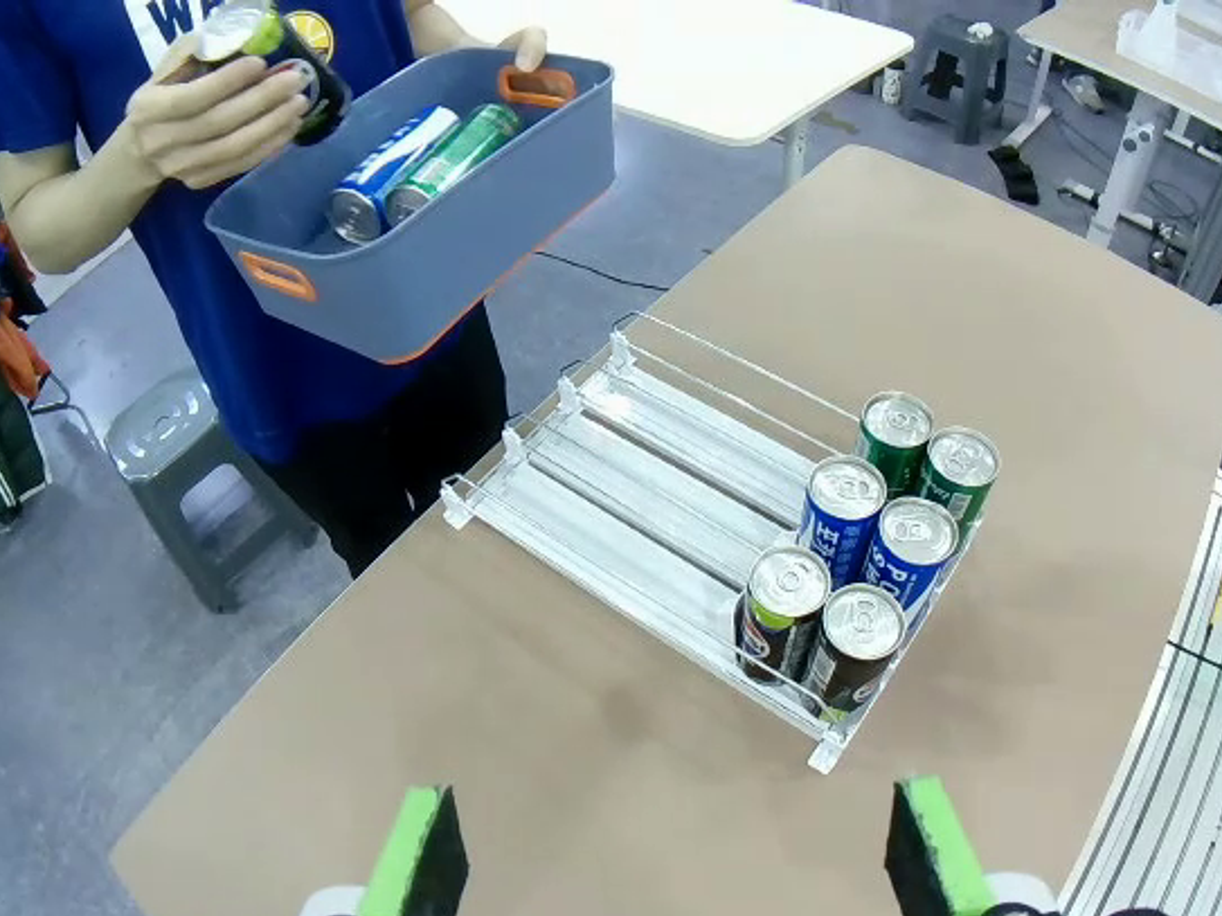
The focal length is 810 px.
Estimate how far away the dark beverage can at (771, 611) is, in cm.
50.7
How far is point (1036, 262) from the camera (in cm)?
85.6
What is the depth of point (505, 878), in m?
0.517
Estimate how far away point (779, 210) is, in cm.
90.2
